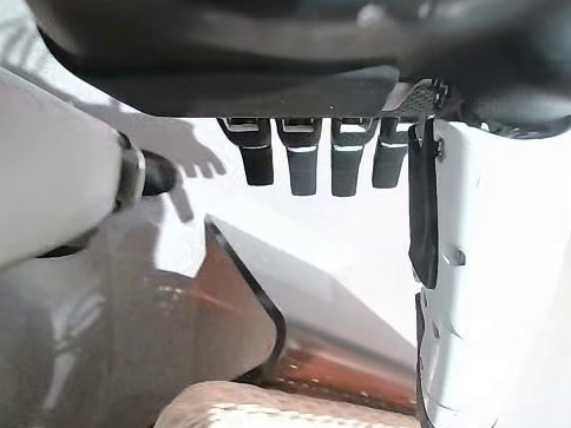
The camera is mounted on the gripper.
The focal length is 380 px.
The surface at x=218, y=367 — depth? approx. 66.5 centimeters
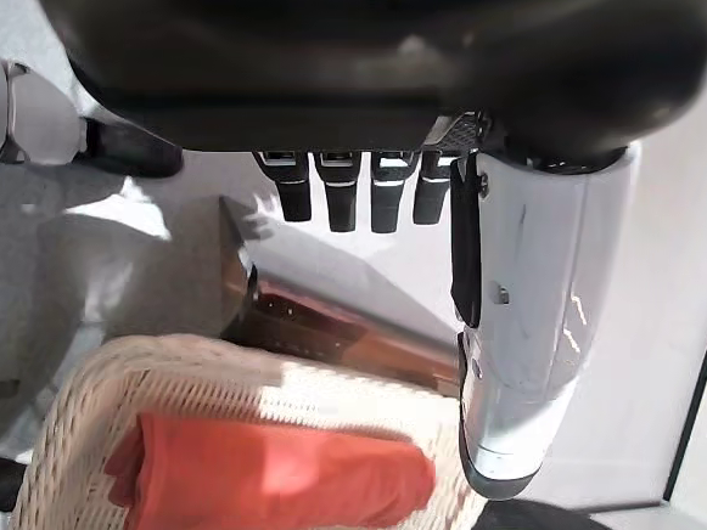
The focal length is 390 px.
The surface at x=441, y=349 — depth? approx. 40.0 centimeters
